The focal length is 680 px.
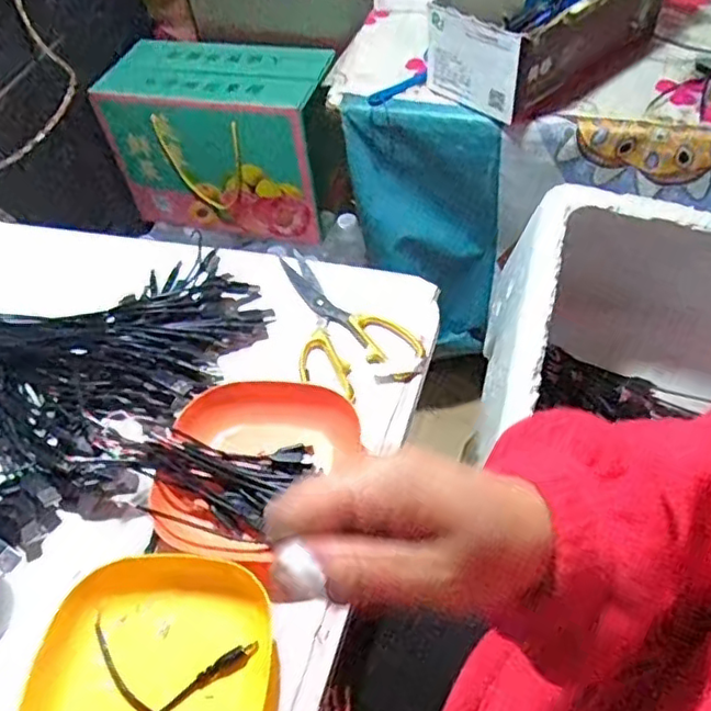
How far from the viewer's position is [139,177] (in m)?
1.059

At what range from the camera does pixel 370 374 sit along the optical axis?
21.13 inches

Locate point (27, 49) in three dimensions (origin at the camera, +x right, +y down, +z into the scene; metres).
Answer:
(-0.406, -0.379, 0.843)

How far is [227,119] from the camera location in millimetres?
926

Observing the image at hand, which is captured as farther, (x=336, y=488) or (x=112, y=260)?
(x=112, y=260)

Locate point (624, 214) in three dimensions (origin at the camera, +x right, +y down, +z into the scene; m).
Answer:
(0.250, -0.131, 0.631)

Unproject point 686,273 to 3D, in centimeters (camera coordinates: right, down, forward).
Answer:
(33.3, -8.2, 68.5)

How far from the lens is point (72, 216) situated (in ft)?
3.577

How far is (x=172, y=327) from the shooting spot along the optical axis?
0.562 meters

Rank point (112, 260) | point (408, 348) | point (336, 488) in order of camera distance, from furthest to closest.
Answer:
point (112, 260) > point (408, 348) > point (336, 488)

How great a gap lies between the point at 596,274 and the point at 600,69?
21.7 centimetres

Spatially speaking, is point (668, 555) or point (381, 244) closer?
point (668, 555)

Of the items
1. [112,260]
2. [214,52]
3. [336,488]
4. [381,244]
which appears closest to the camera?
[336,488]

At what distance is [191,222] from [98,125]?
0.634 feet

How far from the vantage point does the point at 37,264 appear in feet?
2.224

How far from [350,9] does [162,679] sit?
860 millimetres

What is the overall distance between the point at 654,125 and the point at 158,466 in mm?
577

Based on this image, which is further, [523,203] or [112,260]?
[523,203]

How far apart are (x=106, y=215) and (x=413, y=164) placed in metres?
0.564

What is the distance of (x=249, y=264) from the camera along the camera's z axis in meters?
0.630

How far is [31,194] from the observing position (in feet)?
3.450

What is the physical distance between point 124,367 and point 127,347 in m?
0.020

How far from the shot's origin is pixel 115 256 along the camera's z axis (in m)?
0.667
